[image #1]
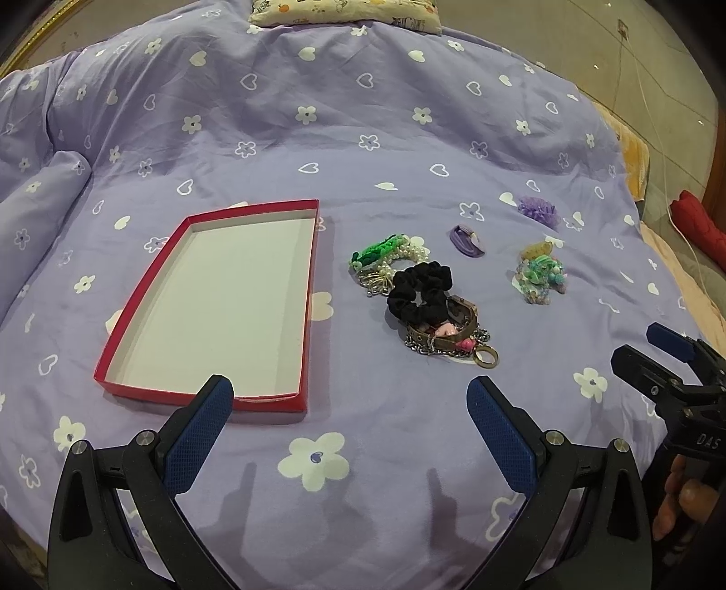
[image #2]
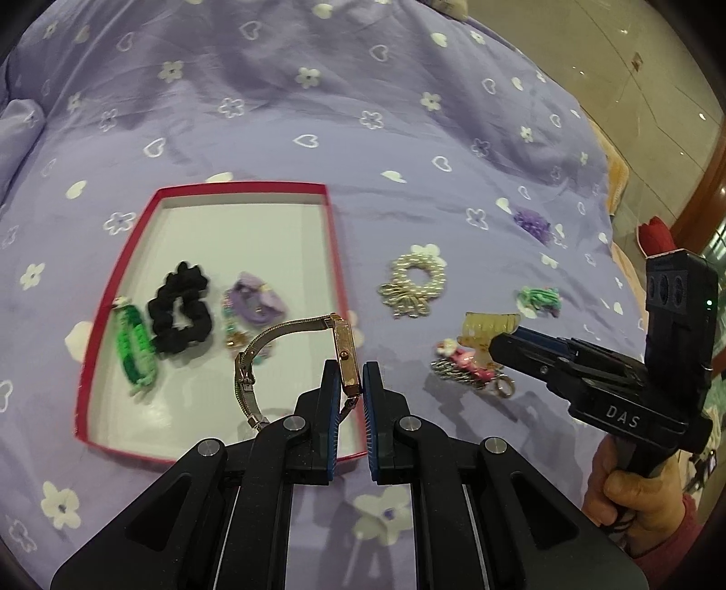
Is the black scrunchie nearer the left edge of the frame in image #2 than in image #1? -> Yes.
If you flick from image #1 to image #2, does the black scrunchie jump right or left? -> Left.
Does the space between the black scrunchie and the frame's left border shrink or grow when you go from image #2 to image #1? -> Grow.
